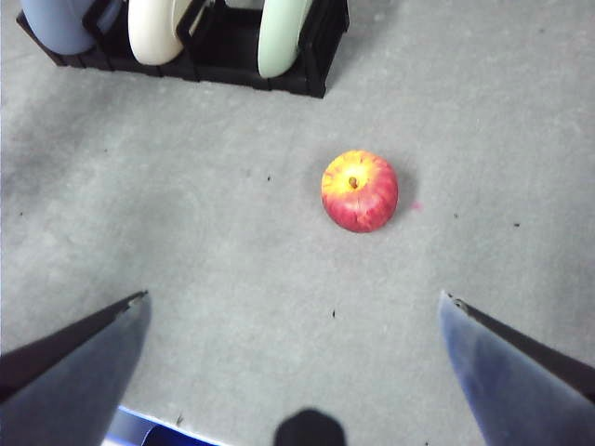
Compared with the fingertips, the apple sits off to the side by 4.9 cm to the right.
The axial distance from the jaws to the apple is 23.2 cm.
